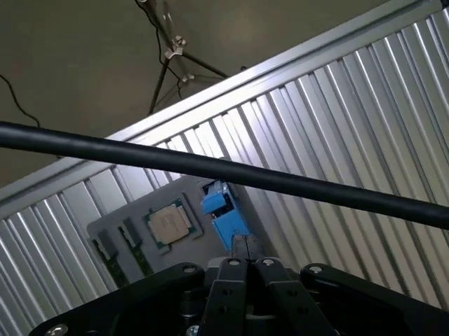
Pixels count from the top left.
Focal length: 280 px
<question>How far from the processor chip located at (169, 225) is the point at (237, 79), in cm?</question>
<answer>I get 20.1cm.</answer>
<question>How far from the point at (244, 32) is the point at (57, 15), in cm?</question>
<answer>I get 81.1cm.</answer>
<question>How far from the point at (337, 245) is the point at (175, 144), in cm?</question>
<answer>I get 25.1cm.</answer>
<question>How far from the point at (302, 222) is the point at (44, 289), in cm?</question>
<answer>I get 35.7cm.</answer>
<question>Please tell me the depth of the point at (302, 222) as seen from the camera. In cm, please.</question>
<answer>The depth is 36.2cm.</answer>
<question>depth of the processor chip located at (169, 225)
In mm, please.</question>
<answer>About 340mm from the camera.</answer>
